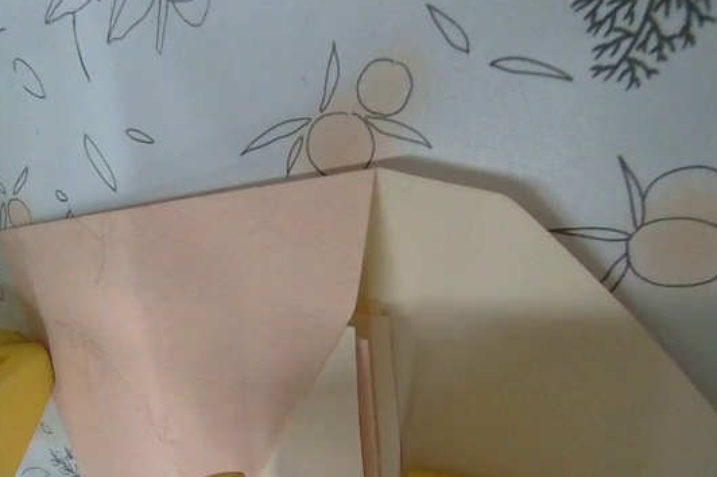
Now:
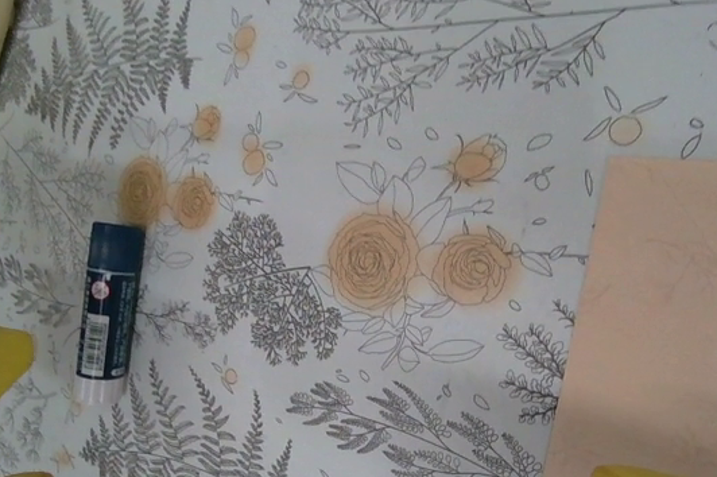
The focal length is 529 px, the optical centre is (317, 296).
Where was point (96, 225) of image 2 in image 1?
out of view
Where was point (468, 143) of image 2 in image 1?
out of view
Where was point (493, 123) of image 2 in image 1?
out of view
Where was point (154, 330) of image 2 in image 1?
out of view
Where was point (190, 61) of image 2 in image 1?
out of view
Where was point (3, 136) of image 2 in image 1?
out of view
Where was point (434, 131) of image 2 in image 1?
out of view
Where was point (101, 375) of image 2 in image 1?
out of view
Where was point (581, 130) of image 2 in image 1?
out of view
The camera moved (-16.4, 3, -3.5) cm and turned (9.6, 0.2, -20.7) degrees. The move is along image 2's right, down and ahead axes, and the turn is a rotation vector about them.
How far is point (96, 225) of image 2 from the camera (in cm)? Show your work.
Match in image 1: out of view, so can't triangulate
Depth ≈ 27.2 cm
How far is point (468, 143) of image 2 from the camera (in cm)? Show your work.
Match in image 1: out of view, so can't triangulate
Depth ≈ 19.3 cm
